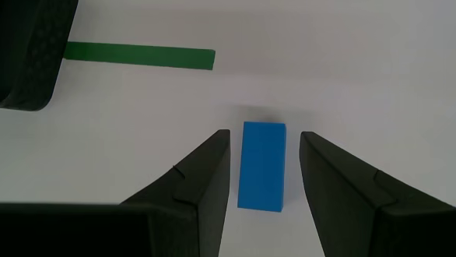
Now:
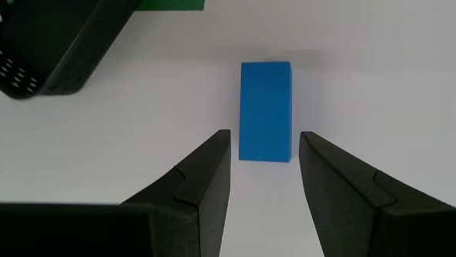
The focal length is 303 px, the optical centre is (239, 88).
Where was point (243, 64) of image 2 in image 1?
[245, 123]
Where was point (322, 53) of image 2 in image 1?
[313, 114]
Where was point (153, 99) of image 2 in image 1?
[163, 146]
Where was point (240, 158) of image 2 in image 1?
[239, 205]
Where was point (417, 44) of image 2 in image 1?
[394, 112]
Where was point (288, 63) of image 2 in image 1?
[284, 124]
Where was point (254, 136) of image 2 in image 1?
[253, 187]
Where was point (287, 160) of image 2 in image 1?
[280, 210]
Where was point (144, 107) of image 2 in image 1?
[154, 152]
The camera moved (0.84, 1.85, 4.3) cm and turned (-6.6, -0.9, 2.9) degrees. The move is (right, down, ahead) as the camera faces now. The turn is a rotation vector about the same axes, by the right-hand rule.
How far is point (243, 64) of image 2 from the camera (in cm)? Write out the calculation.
Match in image 1: (245, 123)
Lens distortion: small
Without the rotation = (245, 123) rotated by (6.6, 0.9, -2.9) degrees = (251, 87)
Shift in y = 87 - 64 = 23 px
Pixels from centre = 87 - 88 = -1 px
Depth = (focal length · move down - pixels from centre · move ahead) / shift = (303 · 1.85 - (-1) · 4.3) / 23 = (560.55 - (-4.3)) / 23 = 564.85 / 23 = 24.6 cm
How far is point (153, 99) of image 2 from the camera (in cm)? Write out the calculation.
Match in image 1: (163, 146)
Lens distortion: small
Without the rotation = (163, 146) rotated by (6.6, 0.9, -2.9) degrees = (171, 114)
Shift in x = 171 - 153 = 18 px
Pixels from centre = 171 - 239 = -68 px
Depth = (focal length · move right - pixels from centre · move ahead) / shift = (303 · 0.84 - (-68) · 4.3) / 18 = (254.52 - (-292.4)) / 18 = 546.92 / 18 = 30.4 cm
